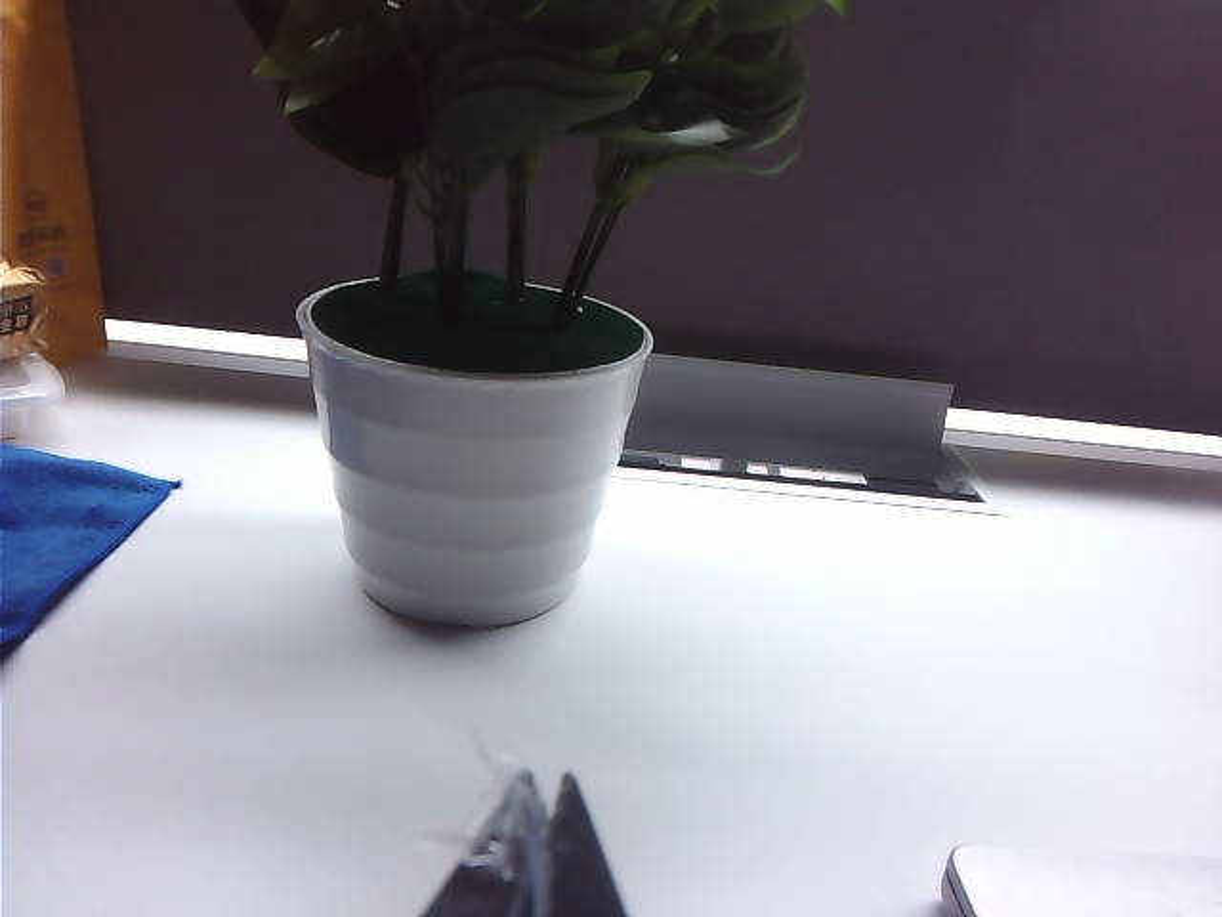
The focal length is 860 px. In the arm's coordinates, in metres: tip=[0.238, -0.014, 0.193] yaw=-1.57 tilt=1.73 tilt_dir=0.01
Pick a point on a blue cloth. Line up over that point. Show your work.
Blue cloth: pixel (60, 526)
Going straight down, the gripper lands: below the picture
Error right in the picture ~ -0.273 m
Error up in the picture ~ 0.329 m
Picture right, in the arm's axes = (cos(yaw), sin(yaw)) = (cos(-1.57), sin(-1.57)) = (0.001, -1.000)
Picture up, in the arm's axes = (-sin(yaw), cos(yaw)) = (1.000, 0.001)
Move = error right * picture right + error up * picture up = -0.273 * (0.001, -1.000) + 0.329 * (1.000, 0.001) = (0.329, 0.273) m
Goal = tip + move = (0.238, -0.014) + (0.329, 0.273) = (0.567, 0.259) m
Distance to move = sqrt(0.329**2 + 0.273**2) = 0.428 m
Lined up to begin with (within 0.02 m)? 0.428 >= 0.02, so no
